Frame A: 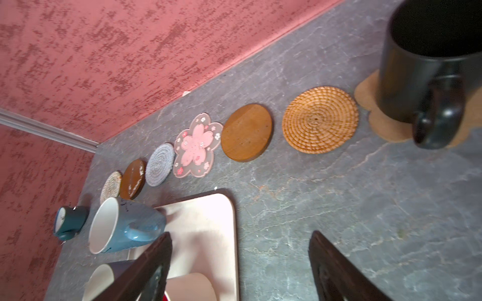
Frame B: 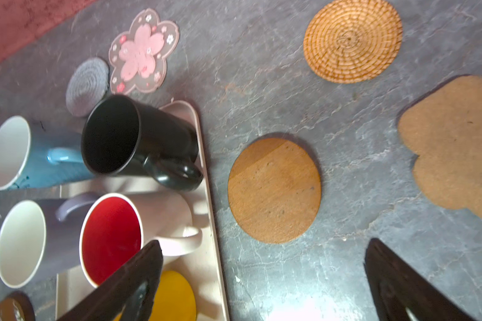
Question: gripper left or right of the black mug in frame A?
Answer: left

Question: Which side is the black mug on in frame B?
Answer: left

